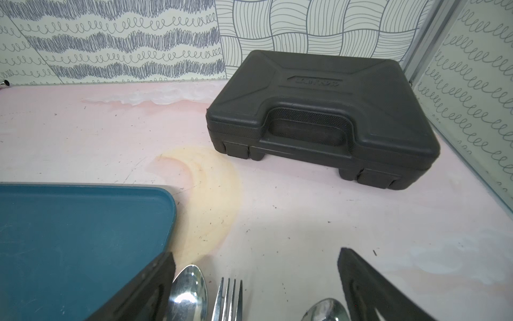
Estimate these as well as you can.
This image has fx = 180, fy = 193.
- Across and up/down, how far is the steel spoon @ (187, 302) from where the TCP is pointing? Answer in a sentence.
- Aligning the claw with the steel spoon @ (187, 302) in the end effector's frame takes 0.049 metres left and 0.059 metres down.
- Lateral offset direction of the black plastic case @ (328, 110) relative to the TCP: left or right? Answer in a sentence.
- In this image, the black plastic case sits on the gripper's right.
- In the wrist camera image, does the gripper need to move up or down to point straight at the black plastic case? Answer in a sentence.
- For the jaws to point directly at the black plastic case, the camera frame direction is up.
- Tell me the along-axis distance from the gripper's tips to the black plastic case. Answer in a sentence.
- The forward offset of the black plastic case from the gripper's fingertips along the tool axis is 0.140 metres.
